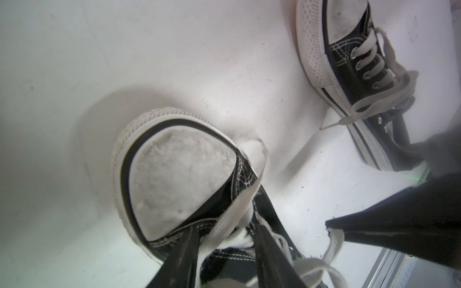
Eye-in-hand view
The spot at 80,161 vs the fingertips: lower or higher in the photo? higher
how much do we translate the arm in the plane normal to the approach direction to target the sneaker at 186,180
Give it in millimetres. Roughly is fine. left: 23 mm, then up: 31 mm
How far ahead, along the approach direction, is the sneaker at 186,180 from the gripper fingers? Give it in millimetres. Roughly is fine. 7 mm
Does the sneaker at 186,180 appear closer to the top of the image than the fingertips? yes
